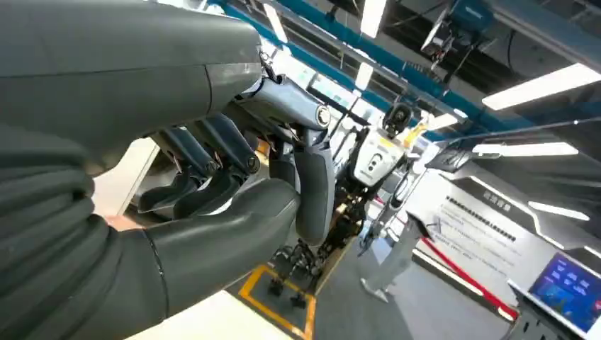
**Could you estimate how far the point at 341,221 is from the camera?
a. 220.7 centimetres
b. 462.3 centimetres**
a

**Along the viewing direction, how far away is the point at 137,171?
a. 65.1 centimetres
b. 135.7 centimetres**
a

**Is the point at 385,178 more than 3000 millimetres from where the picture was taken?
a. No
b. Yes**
a

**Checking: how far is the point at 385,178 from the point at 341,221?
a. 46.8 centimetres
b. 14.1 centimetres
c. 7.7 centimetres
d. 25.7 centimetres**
a

